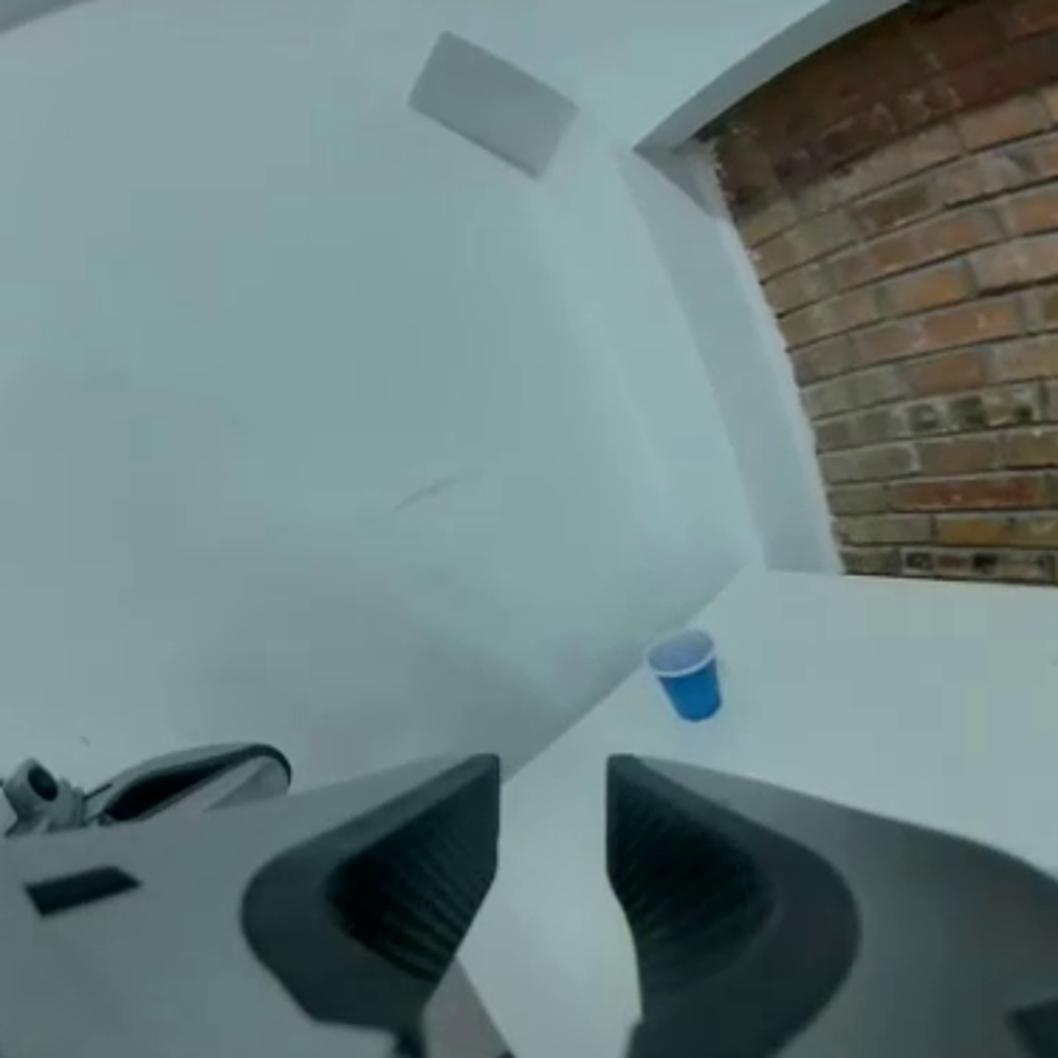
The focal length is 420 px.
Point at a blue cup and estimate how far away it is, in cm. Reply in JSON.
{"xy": [684, 658], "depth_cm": 41.4}
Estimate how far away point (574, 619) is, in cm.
60.4
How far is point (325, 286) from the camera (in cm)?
42.3
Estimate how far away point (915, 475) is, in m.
0.535
